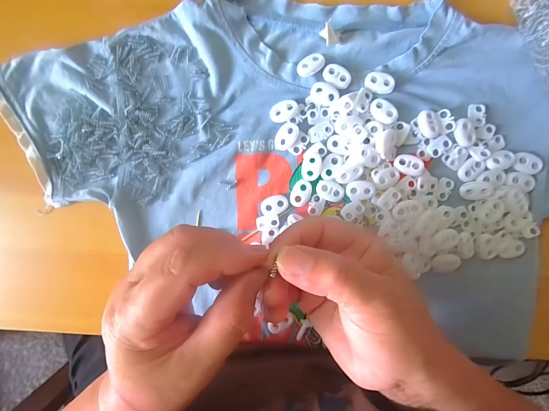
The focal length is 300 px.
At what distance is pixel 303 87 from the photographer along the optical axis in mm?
239

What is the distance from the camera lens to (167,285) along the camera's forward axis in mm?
132

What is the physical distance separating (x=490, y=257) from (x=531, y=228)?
0.126ft

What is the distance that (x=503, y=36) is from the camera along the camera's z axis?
232 millimetres

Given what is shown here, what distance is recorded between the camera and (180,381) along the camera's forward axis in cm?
14.7

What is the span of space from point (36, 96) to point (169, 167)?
116 millimetres

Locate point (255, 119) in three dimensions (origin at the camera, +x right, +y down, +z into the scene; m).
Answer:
(-0.015, -0.068, 0.241)

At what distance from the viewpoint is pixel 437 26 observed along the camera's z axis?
0.225m

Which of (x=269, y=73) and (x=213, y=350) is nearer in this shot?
(x=213, y=350)

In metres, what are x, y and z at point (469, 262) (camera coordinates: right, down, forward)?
(0.158, 0.046, 0.246)

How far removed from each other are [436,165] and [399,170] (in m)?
0.033

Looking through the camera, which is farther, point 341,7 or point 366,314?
point 341,7

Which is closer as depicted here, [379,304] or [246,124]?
[379,304]

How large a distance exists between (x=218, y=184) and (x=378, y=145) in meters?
0.130

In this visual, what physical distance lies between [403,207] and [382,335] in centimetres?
11.9

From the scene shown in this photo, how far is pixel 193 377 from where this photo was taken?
148 mm

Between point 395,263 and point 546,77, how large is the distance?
180 millimetres

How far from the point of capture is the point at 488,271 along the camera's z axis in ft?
0.813

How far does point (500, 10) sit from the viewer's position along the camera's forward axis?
0.238 m

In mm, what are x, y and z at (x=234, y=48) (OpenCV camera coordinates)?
(-31, -122, 236)

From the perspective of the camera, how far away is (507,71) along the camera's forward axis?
0.779 ft
